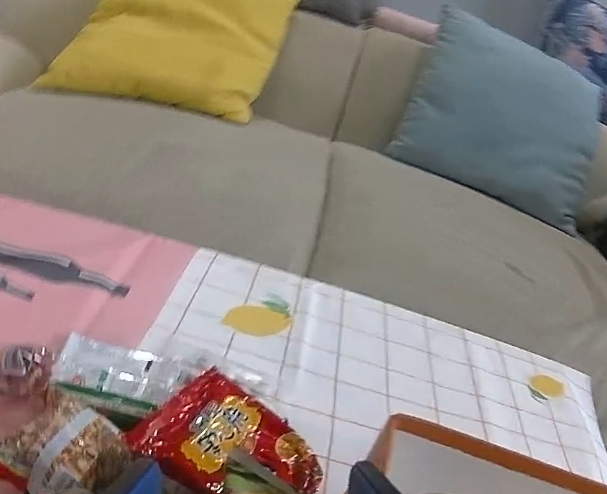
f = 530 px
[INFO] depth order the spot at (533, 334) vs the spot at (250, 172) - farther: the spot at (250, 172)
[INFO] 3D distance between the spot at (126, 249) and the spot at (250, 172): 31.2 cm
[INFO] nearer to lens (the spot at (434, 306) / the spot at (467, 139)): the spot at (434, 306)
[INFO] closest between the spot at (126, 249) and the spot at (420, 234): the spot at (126, 249)
